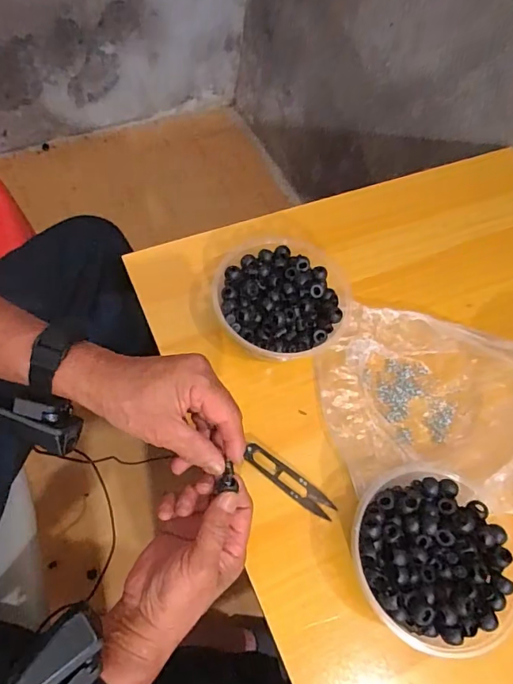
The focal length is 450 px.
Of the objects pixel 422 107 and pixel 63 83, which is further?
pixel 63 83

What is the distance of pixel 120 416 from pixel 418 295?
39.4cm

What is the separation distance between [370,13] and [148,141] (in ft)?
2.408

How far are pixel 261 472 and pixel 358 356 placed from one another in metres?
0.170

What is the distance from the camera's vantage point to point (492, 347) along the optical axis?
1.731 ft

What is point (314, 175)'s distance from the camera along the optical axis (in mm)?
1146

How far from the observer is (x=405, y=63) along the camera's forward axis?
0.851 meters

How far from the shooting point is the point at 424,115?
33.31 inches

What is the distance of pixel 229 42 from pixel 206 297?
105.6cm

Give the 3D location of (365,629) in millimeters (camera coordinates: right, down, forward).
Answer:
(95, 252, 394)

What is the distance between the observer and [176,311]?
1.691ft

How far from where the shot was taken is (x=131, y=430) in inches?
13.45

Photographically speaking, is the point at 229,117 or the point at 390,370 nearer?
the point at 390,370

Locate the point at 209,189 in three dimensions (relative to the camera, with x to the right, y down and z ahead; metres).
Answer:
(-0.151, -0.476, 1.438)

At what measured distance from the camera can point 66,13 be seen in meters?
1.030

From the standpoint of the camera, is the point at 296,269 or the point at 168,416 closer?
the point at 168,416

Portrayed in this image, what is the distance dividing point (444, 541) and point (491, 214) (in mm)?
449

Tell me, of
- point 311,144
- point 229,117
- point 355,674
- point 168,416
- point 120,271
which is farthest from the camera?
point 229,117

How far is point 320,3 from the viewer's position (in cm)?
106.1

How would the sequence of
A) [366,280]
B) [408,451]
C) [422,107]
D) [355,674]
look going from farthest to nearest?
1. [422,107]
2. [366,280]
3. [408,451]
4. [355,674]

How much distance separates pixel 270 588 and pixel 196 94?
53.94 inches

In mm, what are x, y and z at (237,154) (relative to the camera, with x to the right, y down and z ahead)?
(-59, -559, 1385)

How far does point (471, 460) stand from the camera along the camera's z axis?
18.57 inches
